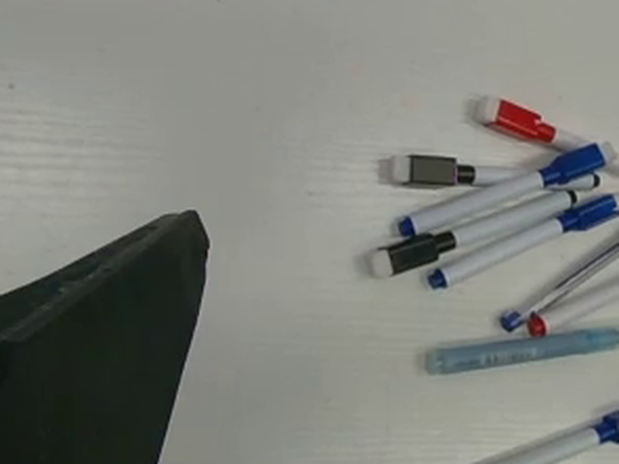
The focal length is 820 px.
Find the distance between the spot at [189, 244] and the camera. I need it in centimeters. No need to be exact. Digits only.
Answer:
15
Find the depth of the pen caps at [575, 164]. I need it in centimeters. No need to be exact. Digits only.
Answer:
37
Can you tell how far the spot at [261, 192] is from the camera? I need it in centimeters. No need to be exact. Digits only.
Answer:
35
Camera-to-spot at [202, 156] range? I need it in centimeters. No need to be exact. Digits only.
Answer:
35
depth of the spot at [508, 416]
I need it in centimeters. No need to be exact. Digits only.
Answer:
38
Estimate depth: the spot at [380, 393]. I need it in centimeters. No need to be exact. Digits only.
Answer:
37
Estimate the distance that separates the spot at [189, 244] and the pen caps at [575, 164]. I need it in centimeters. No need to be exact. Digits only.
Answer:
27
